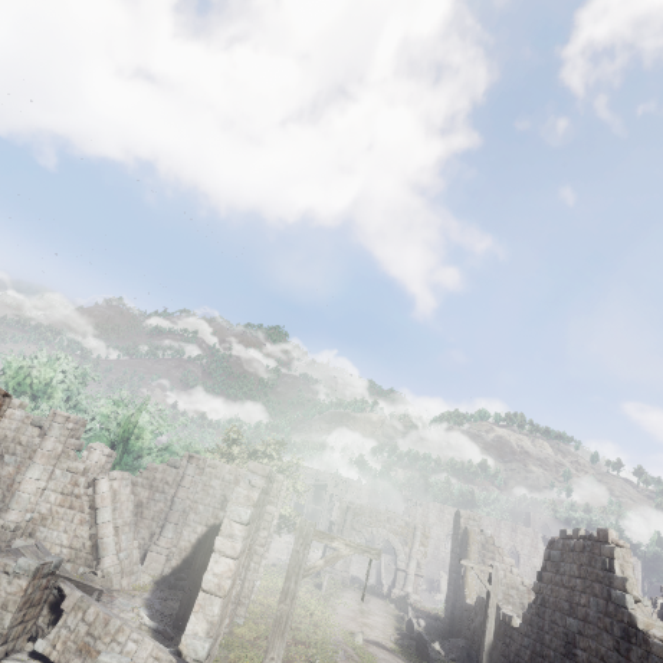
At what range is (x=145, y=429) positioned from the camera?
30953 millimetres

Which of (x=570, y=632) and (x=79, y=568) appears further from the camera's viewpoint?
(x=79, y=568)

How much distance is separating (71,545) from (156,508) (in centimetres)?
556

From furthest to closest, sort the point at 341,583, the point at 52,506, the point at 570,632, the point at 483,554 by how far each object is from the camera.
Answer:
the point at 341,583 > the point at 483,554 > the point at 52,506 > the point at 570,632

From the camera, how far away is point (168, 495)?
980 inches

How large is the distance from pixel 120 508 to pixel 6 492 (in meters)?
5.17

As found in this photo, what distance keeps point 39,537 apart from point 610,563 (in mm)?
21845

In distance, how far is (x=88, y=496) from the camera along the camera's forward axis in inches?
796

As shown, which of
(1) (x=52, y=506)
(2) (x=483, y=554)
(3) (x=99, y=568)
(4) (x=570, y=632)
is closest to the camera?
(4) (x=570, y=632)

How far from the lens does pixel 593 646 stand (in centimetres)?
1501

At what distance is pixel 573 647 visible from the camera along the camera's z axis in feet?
52.4

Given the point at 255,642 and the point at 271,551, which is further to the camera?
the point at 271,551

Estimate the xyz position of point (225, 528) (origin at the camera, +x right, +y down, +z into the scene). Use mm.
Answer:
(-3158, 5777, 13540)

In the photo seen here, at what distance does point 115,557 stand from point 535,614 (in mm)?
17148

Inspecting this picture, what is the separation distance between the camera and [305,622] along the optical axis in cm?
2169

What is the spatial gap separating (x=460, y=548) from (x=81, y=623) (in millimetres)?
23691

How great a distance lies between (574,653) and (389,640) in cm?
979

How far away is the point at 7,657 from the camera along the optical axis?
1074 cm

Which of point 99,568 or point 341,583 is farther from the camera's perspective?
point 341,583

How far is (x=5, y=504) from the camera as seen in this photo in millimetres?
19602

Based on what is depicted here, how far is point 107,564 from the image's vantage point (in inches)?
741

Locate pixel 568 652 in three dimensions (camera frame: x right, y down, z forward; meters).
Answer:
(7.94, 10.80, 16.15)

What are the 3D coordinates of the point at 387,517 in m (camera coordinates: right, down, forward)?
(4.52, 15.32, 38.68)
